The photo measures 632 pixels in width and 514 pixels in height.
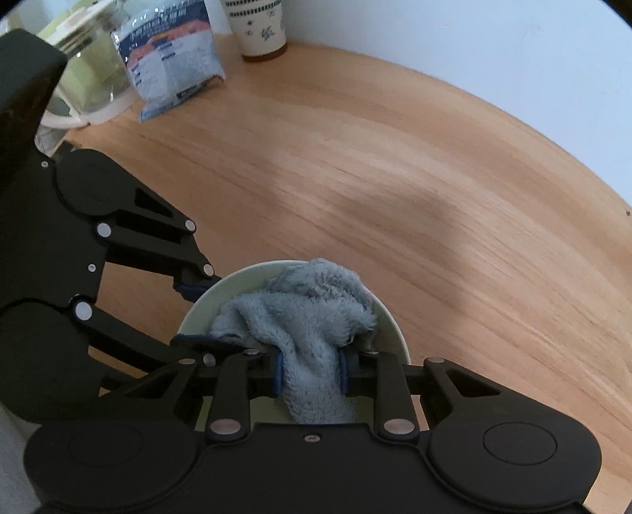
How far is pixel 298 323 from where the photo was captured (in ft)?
0.384

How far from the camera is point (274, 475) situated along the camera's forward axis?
0.138ft

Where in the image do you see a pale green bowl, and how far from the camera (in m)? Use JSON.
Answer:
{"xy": [236, 283], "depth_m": 0.134}

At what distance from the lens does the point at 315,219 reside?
0.749 feet

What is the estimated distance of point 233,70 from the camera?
0.317m

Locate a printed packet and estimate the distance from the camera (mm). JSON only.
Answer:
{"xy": [170, 55], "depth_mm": 254}

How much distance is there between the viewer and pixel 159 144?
28.5 centimetres

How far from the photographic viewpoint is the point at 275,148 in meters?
0.257

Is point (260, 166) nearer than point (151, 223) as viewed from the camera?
No

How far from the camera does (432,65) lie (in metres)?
0.259

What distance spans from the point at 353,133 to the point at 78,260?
0.244 m

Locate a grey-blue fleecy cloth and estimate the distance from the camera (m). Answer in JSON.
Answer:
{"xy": [311, 316], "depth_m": 0.117}

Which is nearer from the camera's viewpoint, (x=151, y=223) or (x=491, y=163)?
(x=151, y=223)

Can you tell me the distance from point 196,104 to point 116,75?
206 millimetres

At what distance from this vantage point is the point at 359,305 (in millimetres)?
120

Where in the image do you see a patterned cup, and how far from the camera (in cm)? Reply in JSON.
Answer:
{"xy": [259, 28], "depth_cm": 26.4}

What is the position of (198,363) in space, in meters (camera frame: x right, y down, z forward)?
(-0.037, 0.031, 0.090)

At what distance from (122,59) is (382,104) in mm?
338

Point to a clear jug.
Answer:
(87, 79)

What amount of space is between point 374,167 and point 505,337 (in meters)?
0.174

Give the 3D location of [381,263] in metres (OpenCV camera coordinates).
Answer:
(0.052, -0.006, 0.211)
